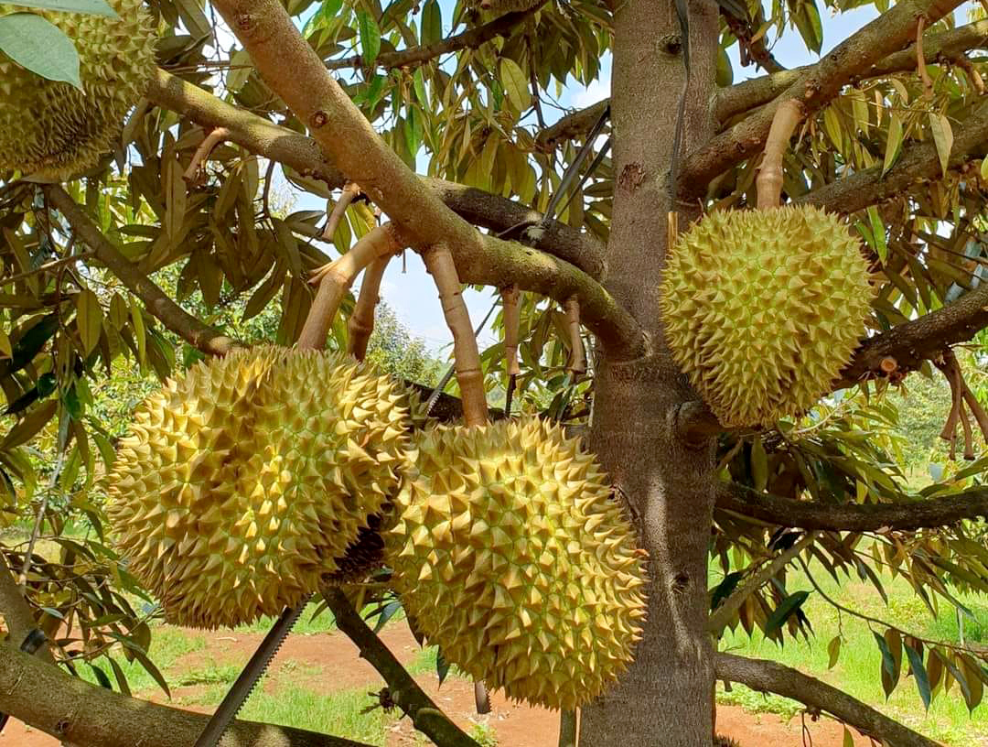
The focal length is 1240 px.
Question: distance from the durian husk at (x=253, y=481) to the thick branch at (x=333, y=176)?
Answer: 12.8 inches

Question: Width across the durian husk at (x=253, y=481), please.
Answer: 9.1 inches

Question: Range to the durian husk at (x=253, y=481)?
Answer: 34.7 inches

